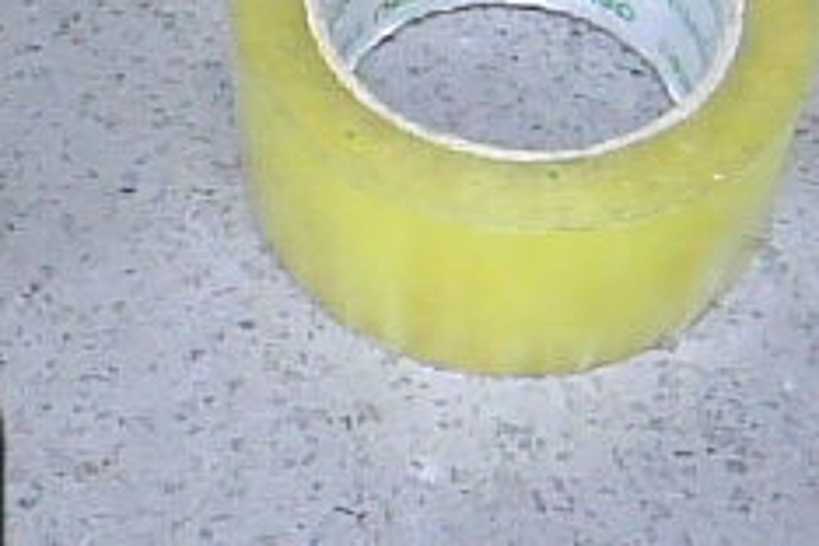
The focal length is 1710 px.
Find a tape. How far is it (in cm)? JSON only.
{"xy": [484, 260], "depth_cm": 29.1}
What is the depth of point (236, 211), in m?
0.342
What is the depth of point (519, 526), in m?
0.301
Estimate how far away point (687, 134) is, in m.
0.299
